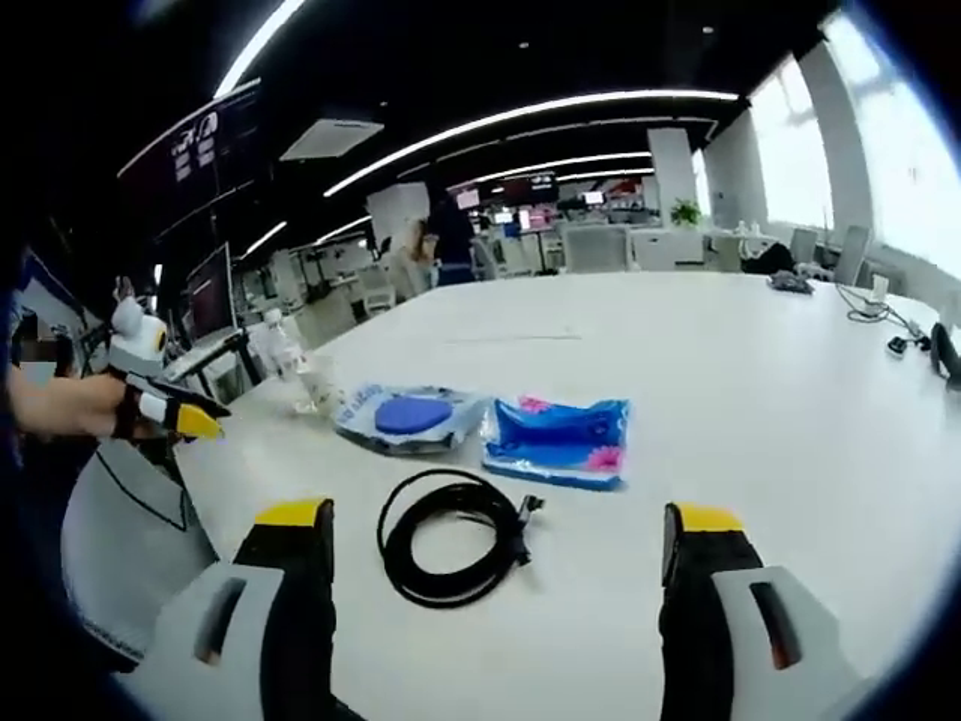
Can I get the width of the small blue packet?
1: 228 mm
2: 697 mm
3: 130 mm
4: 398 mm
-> 3
